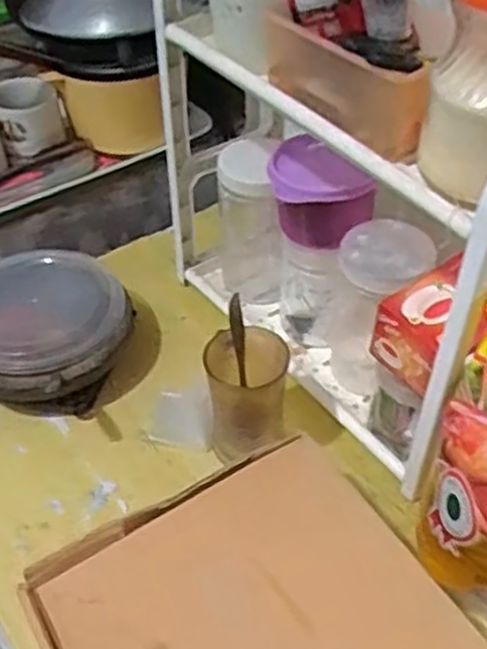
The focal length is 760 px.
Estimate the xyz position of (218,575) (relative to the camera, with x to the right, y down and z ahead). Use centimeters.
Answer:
(-1.9, 19.4, 58.3)

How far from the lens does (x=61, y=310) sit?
2.661ft

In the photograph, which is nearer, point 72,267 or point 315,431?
point 315,431

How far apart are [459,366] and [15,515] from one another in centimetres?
43.1

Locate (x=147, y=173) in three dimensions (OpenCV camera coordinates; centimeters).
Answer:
(-13.1, -20.7, 106.9)

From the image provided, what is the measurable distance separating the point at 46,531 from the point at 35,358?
0.171m

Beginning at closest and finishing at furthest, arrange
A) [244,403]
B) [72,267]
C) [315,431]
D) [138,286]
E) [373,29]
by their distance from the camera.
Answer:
[373,29]
[244,403]
[315,431]
[72,267]
[138,286]

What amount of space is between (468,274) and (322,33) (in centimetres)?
22.3

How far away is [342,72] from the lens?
0.562 meters

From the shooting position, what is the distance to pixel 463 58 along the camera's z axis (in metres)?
0.499

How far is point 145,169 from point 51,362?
1.275 ft

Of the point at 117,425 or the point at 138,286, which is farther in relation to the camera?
the point at 138,286

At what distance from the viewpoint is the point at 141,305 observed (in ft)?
3.001

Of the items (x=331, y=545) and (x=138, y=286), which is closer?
(x=331, y=545)

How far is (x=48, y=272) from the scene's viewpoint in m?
0.845

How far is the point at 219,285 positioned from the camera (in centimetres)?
96.6

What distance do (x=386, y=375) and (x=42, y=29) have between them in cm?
63.0

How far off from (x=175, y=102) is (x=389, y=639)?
55.8 cm

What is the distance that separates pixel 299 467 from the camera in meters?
0.638

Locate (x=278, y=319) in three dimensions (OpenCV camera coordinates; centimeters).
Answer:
(4.2, -0.6, 90.5)

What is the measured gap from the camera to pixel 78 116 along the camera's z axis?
3.554 ft

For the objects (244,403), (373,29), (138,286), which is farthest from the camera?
(138,286)

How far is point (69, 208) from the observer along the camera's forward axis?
3.332 feet
